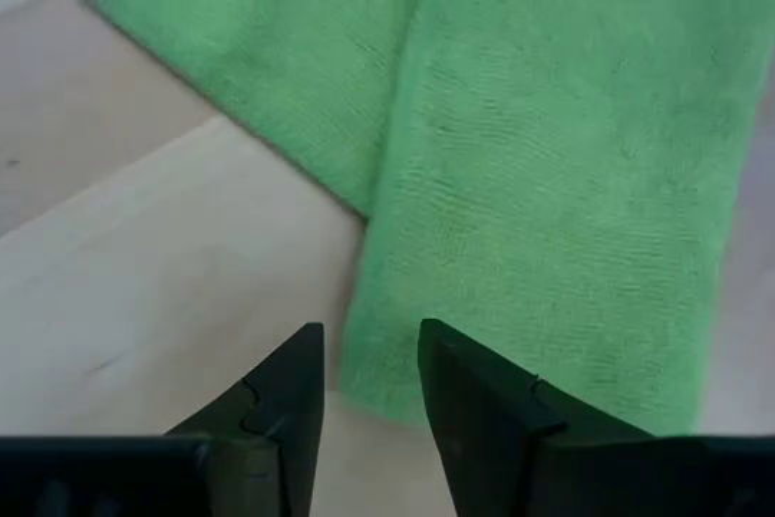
Ignoring sideways offset, the green towel at (524,128) is ahead of the fingertips along the gripper's axis by 5.1 cm.
With the gripper as reference, the green towel at (524,128) sits to the right.
In the gripper frame, the vertical correction needed to align with the green towel at (524,128) is 4.6 cm up.
